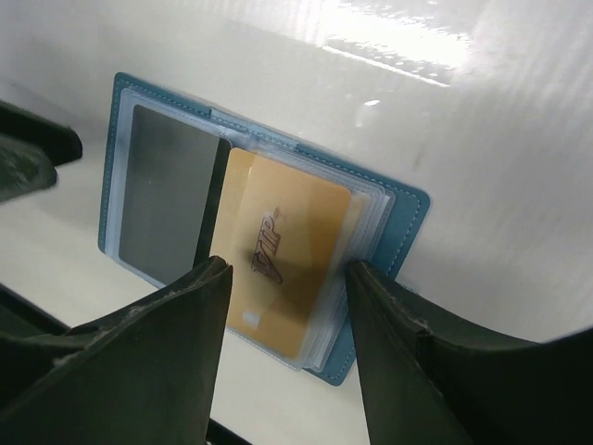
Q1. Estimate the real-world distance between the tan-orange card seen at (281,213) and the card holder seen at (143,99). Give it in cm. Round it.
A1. 9

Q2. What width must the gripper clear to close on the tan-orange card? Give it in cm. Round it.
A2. 6

